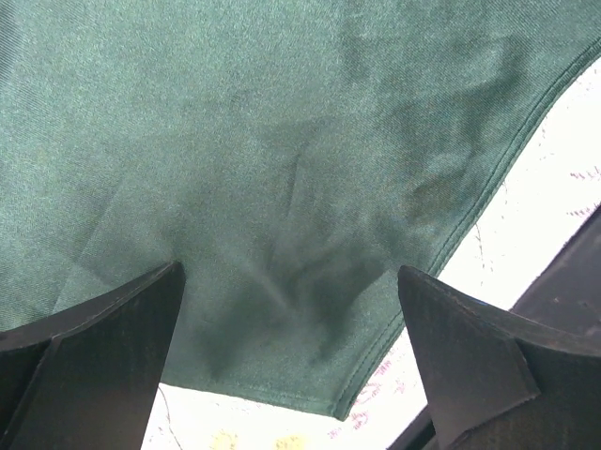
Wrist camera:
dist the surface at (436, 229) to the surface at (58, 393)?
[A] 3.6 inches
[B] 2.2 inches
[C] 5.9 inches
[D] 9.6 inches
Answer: [C] 5.9 inches
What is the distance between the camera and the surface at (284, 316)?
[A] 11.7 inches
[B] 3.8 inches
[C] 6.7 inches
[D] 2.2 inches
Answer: [C] 6.7 inches
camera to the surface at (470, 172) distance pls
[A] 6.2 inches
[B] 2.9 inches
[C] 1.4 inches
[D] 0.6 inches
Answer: [A] 6.2 inches
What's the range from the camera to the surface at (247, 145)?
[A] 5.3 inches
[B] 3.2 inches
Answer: [A] 5.3 inches
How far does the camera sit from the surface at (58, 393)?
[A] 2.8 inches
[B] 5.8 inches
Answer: [A] 2.8 inches
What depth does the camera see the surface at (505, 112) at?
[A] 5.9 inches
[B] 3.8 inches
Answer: [A] 5.9 inches
